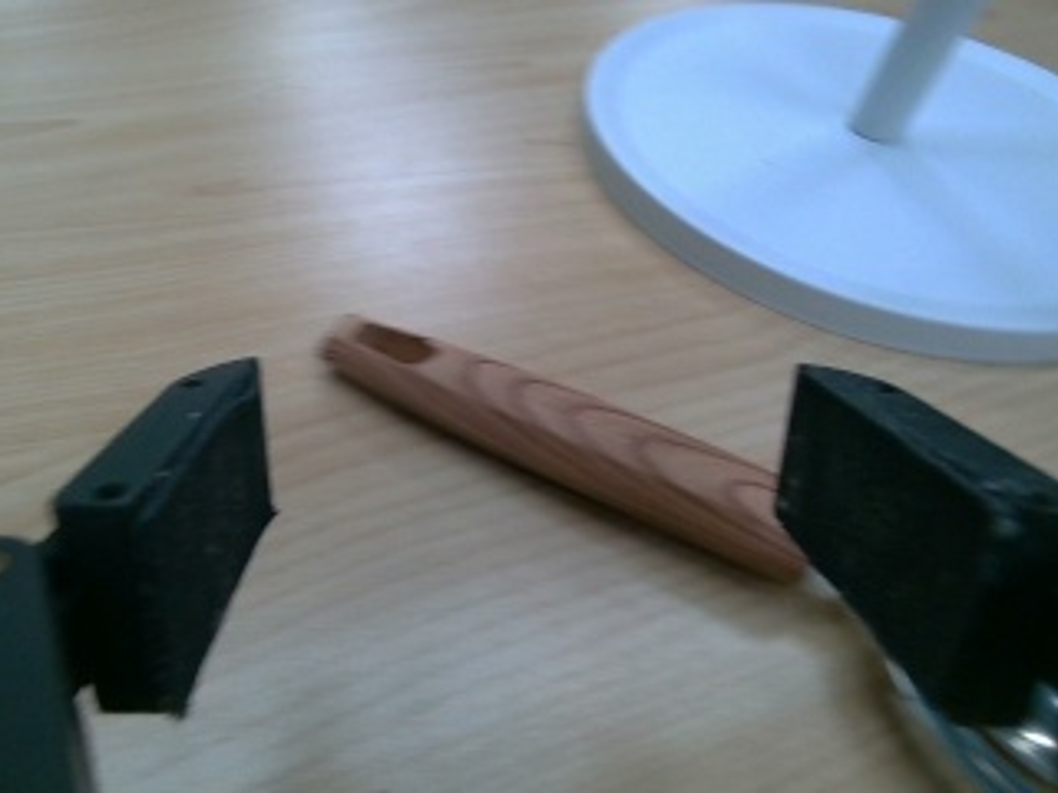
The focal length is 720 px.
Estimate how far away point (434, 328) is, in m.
0.197
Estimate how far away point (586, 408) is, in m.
0.157
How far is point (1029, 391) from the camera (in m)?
0.194
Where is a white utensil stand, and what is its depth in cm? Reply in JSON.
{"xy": [907, 196], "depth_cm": 23.4}
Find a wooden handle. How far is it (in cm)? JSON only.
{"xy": [626, 460], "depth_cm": 15.0}
